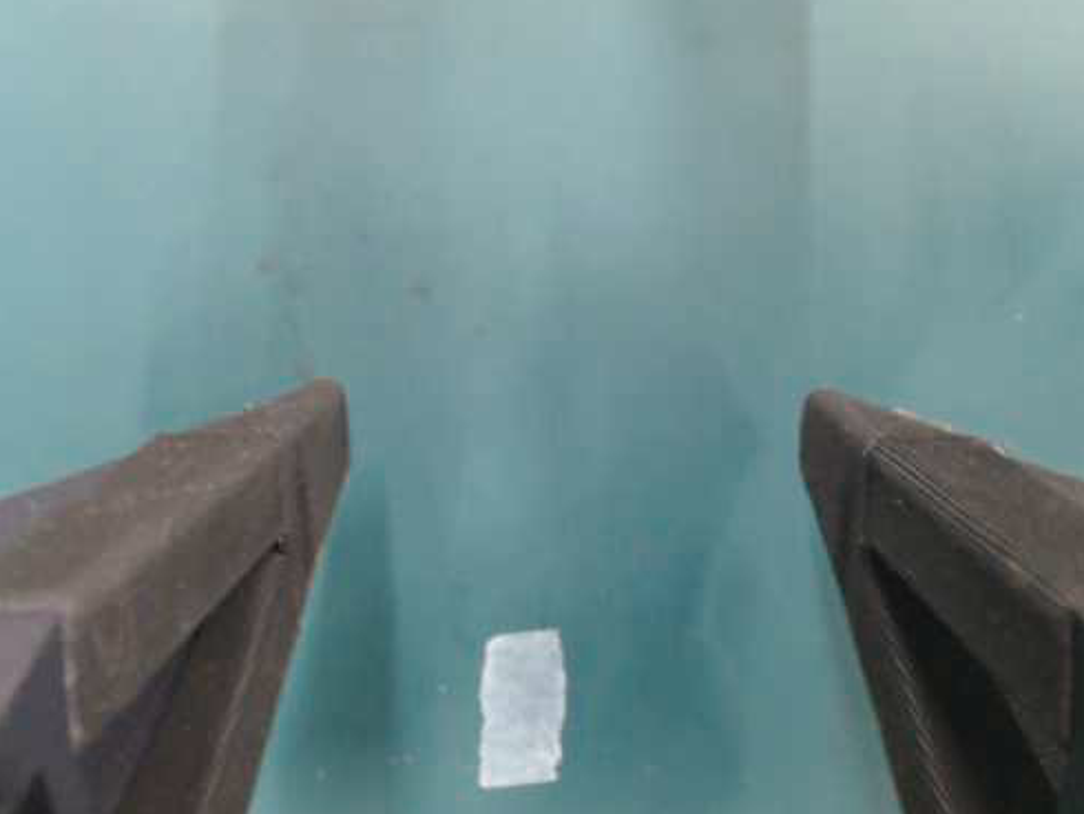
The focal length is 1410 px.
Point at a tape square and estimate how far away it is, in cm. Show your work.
Position in the image: (523, 704)
Edges: (523, 631), (523, 786)
Size in pixels = 786 - 631 = 155 px
True size: about 1.9 cm
Distance from the camera = focal length * true size / size in pixels = 1410 * 1.9 / 155 = 17.3 cm
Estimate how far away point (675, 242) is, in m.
0.182
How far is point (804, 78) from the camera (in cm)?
18.5
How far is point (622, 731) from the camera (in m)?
0.174
